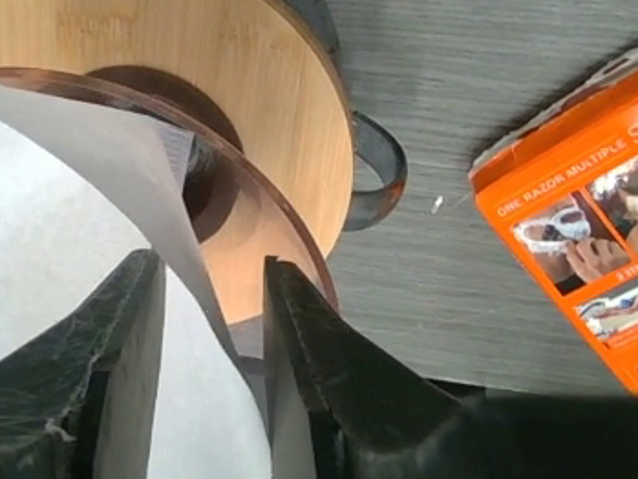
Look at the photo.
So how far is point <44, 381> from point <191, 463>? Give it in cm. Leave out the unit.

6.6

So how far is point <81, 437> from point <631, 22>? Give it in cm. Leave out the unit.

27.8

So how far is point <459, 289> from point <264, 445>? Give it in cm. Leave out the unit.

23.3

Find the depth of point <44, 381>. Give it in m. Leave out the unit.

0.083

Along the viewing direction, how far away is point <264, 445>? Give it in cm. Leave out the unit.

14.5

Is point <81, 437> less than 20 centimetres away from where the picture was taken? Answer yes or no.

yes

